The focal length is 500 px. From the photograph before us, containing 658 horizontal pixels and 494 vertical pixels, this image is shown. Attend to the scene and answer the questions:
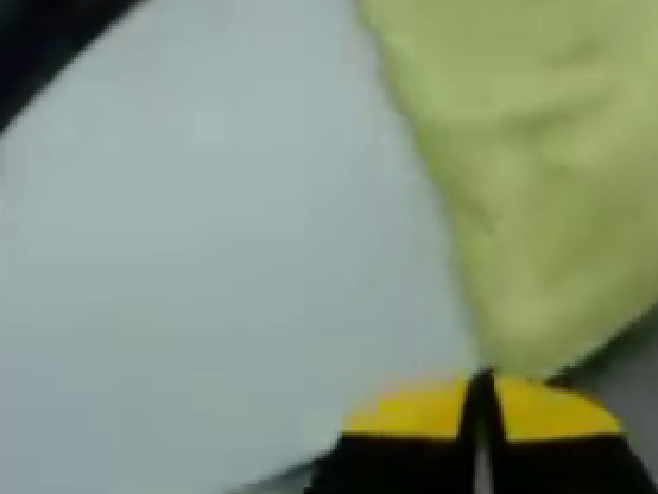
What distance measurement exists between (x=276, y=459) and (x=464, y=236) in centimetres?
10.0

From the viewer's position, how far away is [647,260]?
0.567 ft

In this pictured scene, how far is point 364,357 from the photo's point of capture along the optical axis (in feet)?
0.540

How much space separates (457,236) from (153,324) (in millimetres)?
109

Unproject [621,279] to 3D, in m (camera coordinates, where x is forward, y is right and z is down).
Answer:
(0.170, 0.110, 0.015)

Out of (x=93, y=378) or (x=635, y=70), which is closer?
(x=93, y=378)

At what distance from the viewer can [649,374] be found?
17.0 centimetres

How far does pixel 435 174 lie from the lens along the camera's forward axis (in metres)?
0.175

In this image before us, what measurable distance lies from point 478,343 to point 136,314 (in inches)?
4.57

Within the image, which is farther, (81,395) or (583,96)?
(583,96)

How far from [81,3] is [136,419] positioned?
15.6cm

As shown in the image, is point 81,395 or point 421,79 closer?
point 81,395

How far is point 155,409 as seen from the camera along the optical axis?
0.517ft

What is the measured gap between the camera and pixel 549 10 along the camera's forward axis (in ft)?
0.603

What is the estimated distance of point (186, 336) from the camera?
162 millimetres

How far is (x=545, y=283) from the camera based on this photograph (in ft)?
0.546

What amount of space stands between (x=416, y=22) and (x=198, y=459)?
0.584 feet

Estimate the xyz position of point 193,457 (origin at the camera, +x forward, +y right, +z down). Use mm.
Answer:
(156, -49, 70)

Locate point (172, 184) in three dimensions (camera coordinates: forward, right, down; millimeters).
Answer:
(170, -55, -20)

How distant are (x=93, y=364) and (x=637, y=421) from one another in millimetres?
201

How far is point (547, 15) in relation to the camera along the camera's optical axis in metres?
0.183
